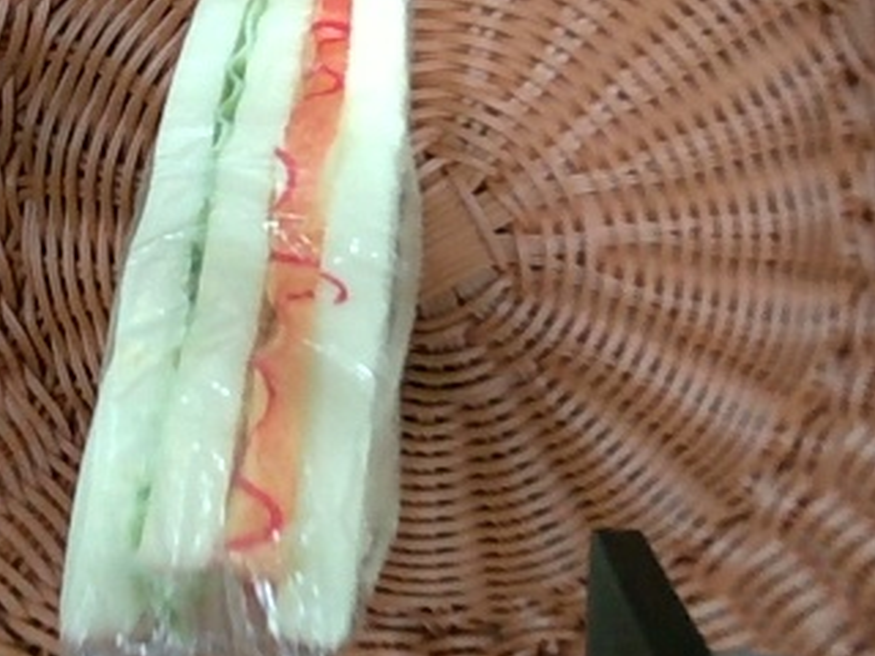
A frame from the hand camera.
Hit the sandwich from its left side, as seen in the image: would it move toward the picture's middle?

yes

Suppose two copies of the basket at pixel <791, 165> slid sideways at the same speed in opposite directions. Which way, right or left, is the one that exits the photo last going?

left

